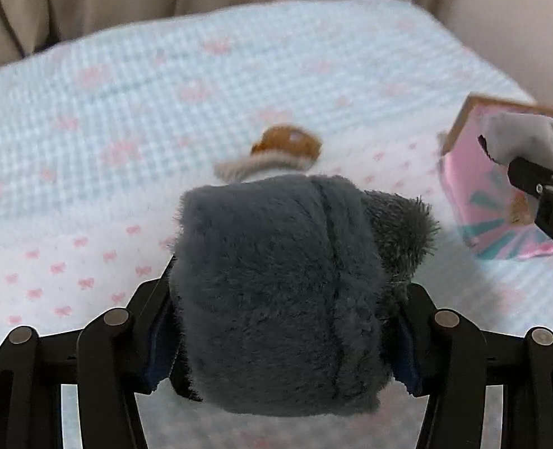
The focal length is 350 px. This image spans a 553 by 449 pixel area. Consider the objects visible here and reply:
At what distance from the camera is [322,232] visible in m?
0.088

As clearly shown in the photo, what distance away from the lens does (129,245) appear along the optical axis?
0.356 m

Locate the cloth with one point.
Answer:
[526,141]

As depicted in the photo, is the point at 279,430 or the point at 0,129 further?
the point at 0,129

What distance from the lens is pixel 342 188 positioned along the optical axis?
0.094 m

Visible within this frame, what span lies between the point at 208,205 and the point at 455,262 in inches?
13.75

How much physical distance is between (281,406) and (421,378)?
0.042 meters

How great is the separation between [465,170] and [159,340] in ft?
1.344

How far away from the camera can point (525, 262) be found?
0.345 metres

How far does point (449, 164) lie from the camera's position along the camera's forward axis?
0.420m

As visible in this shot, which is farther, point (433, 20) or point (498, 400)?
point (433, 20)

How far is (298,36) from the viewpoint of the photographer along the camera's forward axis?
551 mm

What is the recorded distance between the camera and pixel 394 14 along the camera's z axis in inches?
25.09

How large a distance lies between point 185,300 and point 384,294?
0.052 meters

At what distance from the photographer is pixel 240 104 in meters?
0.480

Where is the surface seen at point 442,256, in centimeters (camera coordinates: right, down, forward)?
(18.6, 4.1, 36.0)

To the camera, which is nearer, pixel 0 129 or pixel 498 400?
pixel 498 400

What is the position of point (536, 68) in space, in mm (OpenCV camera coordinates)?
(633, -351, 596)
